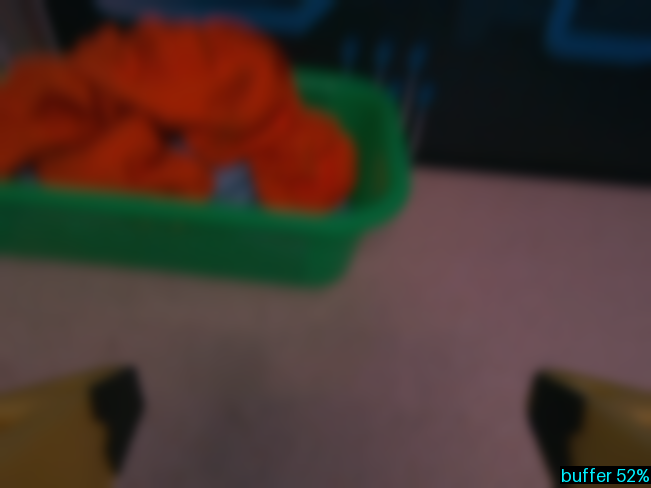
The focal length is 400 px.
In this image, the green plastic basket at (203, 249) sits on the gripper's left.
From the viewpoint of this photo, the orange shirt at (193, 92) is 29.0 cm away.
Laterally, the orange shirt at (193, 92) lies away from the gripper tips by 10.3 cm left.
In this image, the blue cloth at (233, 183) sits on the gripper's left.
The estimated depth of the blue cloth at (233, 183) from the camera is 32.7 cm.
